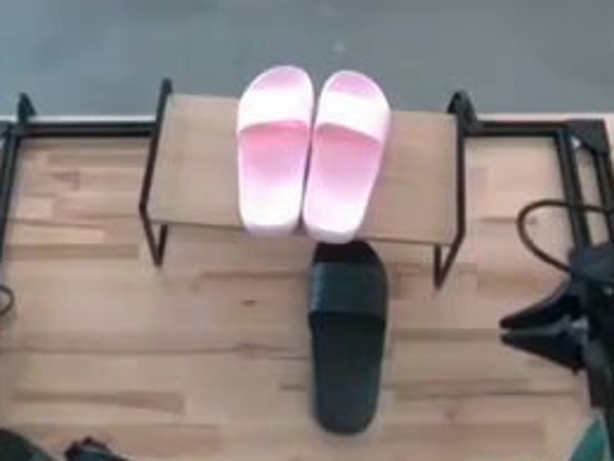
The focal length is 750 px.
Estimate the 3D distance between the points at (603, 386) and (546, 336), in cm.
7.8
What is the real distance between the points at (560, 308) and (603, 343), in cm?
8.6
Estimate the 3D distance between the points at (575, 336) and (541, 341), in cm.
3.4
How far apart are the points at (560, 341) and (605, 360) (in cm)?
7.4
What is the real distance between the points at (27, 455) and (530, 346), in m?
0.529
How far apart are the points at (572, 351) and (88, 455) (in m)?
0.500
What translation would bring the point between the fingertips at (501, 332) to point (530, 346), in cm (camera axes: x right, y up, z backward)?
2.0, -1.1, 2.6
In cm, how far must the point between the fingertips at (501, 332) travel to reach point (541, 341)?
4.5
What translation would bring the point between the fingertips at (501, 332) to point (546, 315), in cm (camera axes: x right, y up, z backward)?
4.4, 1.8, 0.7
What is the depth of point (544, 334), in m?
0.732
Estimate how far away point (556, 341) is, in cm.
73.4
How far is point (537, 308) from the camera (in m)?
0.767
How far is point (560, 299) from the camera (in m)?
0.753
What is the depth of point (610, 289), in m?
0.667
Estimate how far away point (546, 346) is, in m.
0.739
